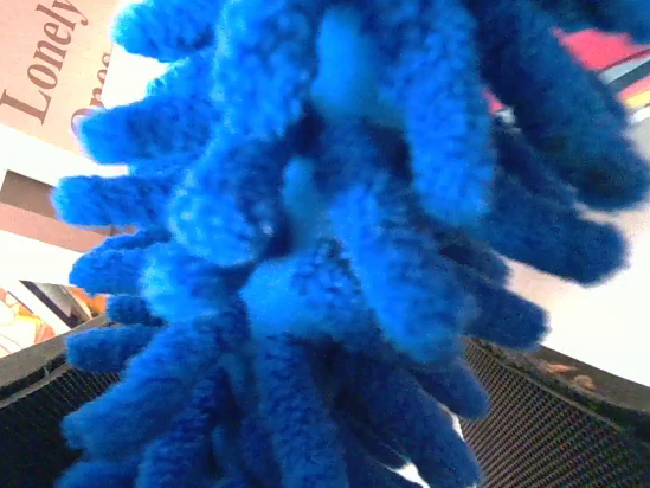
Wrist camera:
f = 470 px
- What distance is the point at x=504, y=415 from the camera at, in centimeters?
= 9.8
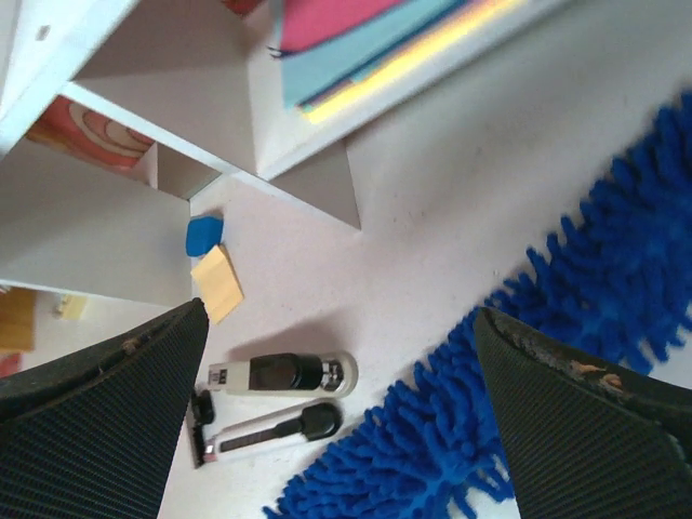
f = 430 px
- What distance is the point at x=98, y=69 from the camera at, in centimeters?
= 20.6
